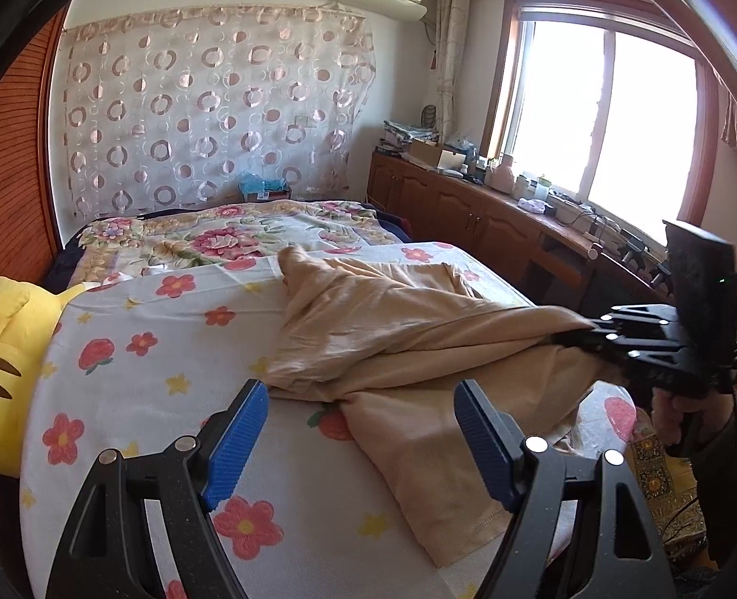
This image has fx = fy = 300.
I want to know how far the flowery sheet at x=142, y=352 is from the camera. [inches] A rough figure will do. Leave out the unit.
9
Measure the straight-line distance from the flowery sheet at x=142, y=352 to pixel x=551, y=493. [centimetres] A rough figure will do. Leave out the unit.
31
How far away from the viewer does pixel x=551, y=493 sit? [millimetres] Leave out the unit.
49
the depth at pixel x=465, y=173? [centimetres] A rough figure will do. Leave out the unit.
168
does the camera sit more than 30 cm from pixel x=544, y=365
no
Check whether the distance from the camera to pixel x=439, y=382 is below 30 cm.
yes
